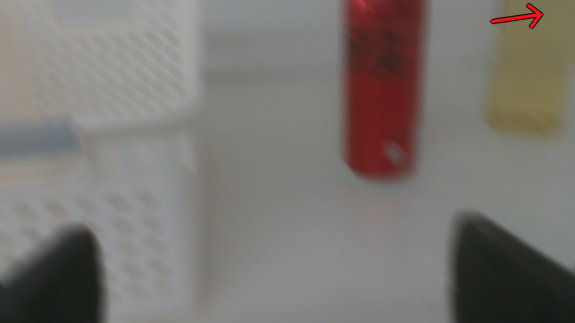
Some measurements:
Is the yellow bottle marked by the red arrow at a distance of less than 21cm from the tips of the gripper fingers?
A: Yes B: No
B: No
